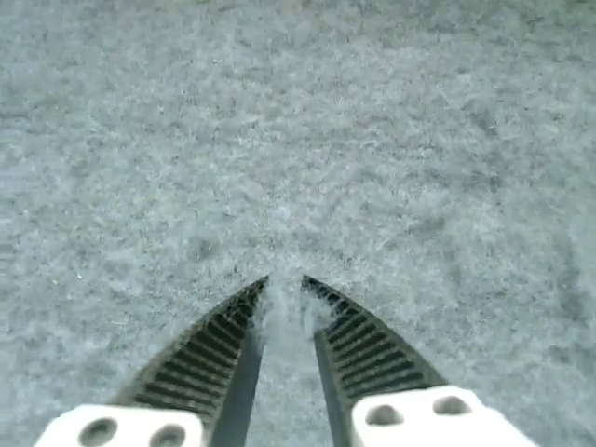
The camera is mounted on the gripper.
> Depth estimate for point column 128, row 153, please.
The camera is separated from point column 128, row 153 by 18.9 centimeters.
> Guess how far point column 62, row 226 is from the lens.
Along the camera's viewing axis, point column 62, row 226 is 17.5 centimeters out.
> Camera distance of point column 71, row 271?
Point column 71, row 271 appears at a camera distance of 16.7 centimeters.
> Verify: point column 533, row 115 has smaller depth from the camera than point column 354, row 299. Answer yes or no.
no
